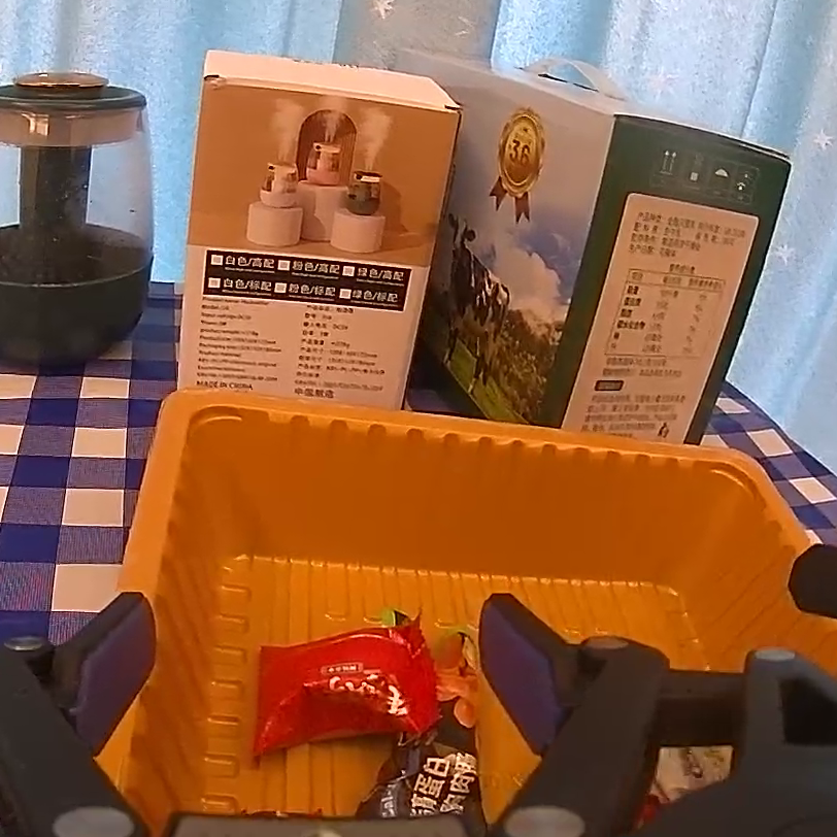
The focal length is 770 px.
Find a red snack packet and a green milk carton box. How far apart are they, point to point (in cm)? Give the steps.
Red snack packet: at (346, 687), depth: about 23.4 cm
Green milk carton box: at (609, 274), depth: about 33.8 cm
Gap in the image plane: about 19.9 cm
Depth gap = 33.8 - 23.4 = 10.4 cm
Total distance = sqrt(gap in the image plane^2 + depth gap^2) = sqrt(19.9^2 + 10.4^2) = 22.5 cm
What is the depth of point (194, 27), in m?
0.623
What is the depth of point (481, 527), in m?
0.321
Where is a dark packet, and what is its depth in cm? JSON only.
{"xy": [434, 784], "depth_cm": 21.8}
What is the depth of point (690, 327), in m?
0.367
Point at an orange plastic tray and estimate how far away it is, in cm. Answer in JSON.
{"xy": [444, 449], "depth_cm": 30.6}
